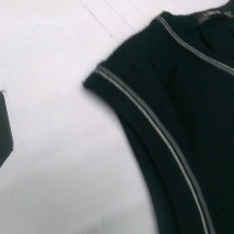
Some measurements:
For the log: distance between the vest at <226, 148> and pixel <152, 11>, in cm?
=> 20.1cm
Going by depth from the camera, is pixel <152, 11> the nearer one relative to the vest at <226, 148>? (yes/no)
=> No
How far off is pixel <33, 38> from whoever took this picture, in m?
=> 0.235m
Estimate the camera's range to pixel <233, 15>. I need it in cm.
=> 32.2cm
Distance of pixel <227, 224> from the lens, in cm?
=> 14.8cm
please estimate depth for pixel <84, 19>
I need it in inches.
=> 10.5in
